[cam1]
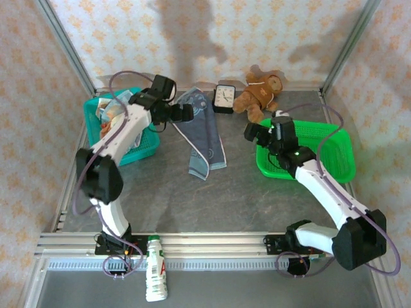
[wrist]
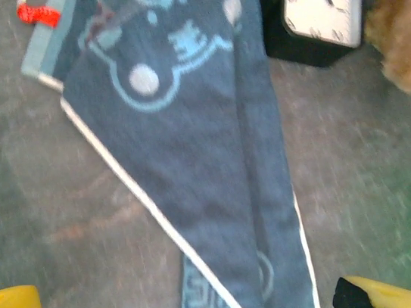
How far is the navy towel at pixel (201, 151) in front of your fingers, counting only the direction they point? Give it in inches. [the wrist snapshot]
Roughly 7.9 in ahead of the tips.
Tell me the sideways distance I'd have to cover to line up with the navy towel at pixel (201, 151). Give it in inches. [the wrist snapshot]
Around 0.6 in right.
